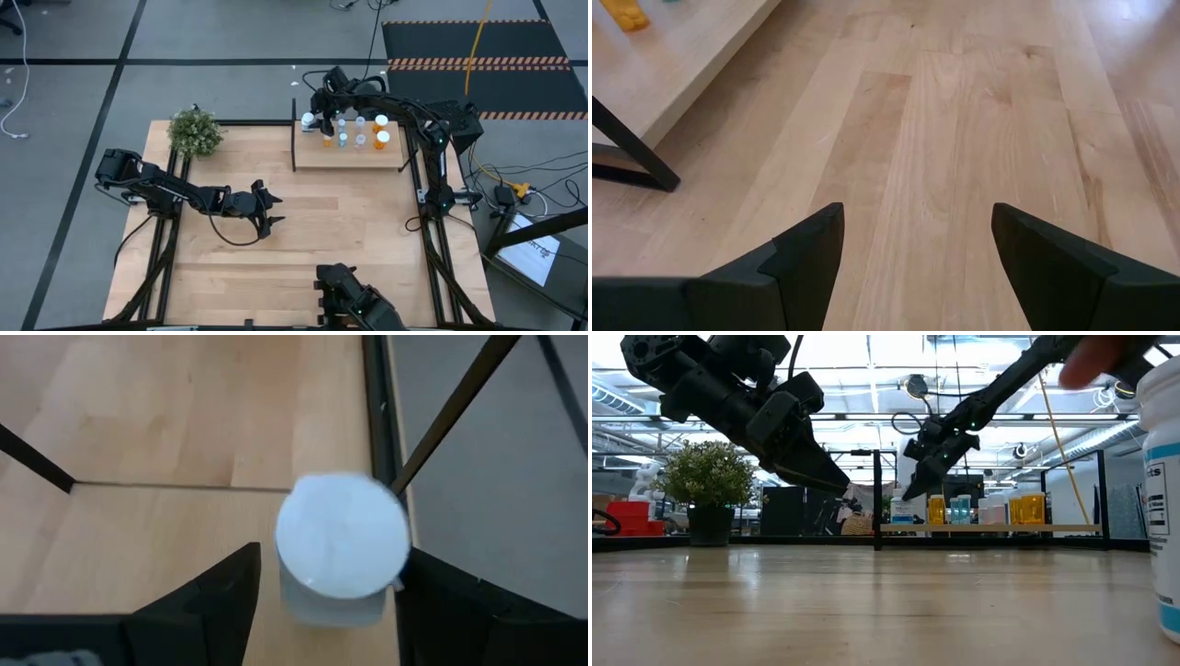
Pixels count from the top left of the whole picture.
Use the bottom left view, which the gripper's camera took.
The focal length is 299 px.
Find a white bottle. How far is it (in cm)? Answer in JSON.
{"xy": [342, 546], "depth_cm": 8.1}
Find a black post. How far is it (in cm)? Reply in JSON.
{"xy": [459, 403], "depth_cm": 10.4}
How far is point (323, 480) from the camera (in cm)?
9.1
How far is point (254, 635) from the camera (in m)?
0.149
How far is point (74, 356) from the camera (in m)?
0.295
